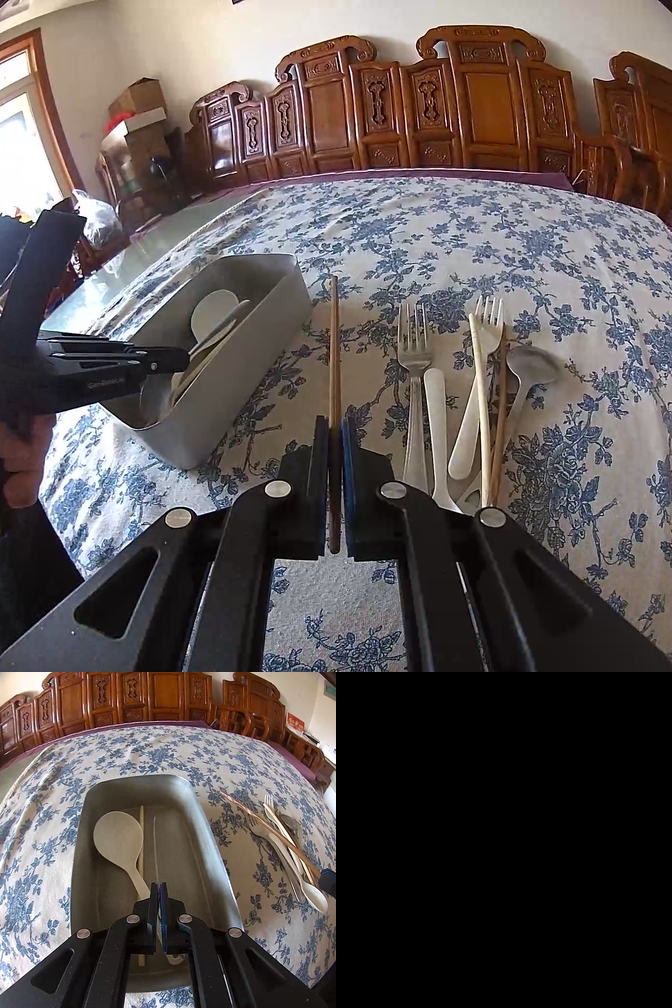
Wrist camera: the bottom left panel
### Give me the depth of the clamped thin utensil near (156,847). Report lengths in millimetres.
187

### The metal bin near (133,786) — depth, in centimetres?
18.8

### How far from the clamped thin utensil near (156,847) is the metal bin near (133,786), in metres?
0.082

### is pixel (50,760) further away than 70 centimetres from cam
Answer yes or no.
No.

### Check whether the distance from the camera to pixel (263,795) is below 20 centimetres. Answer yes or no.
No.

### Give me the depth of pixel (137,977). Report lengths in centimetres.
10.6

